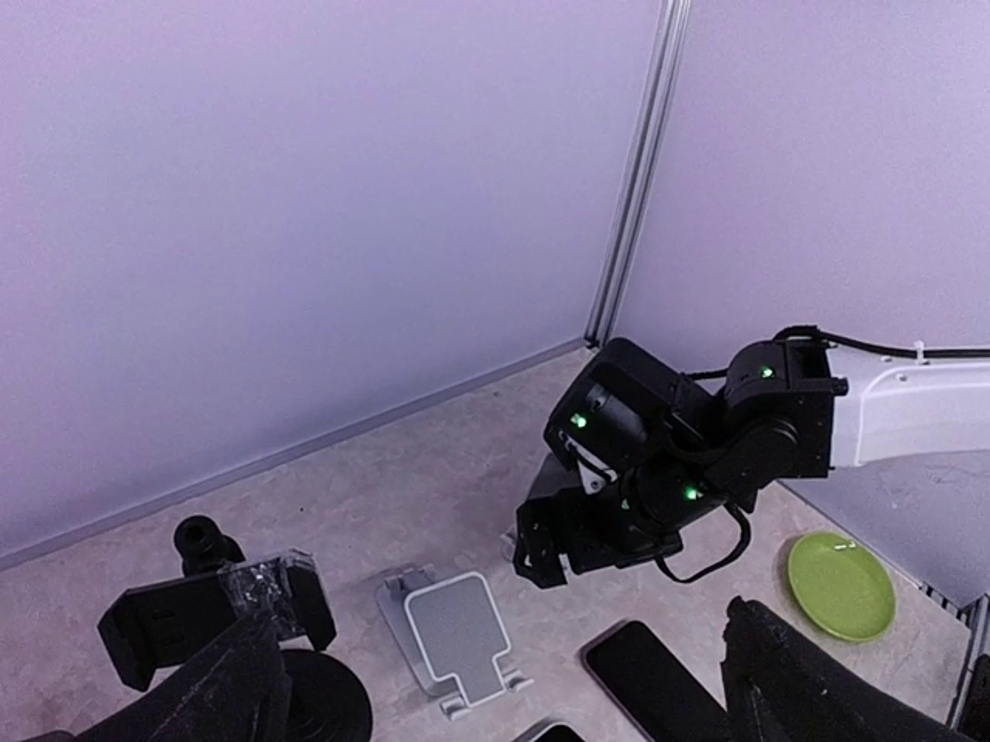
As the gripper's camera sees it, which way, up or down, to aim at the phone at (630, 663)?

down

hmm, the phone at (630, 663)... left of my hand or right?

right

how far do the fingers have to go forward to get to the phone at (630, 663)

roughly 19.6 cm

